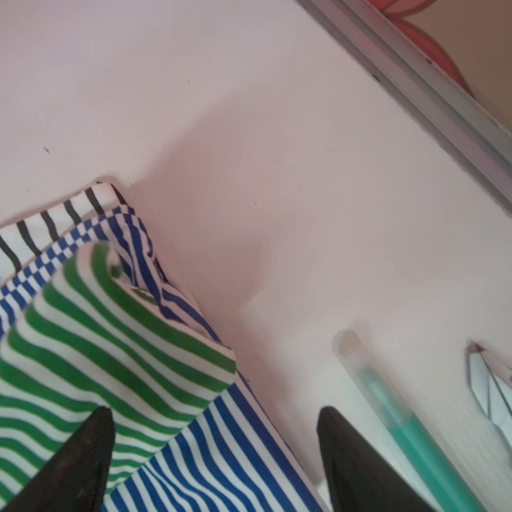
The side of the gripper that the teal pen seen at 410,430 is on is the right.
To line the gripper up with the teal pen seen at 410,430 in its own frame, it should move 9.2 cm to the right and 4.2 cm down.
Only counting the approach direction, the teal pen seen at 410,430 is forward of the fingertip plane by 2.7 cm.
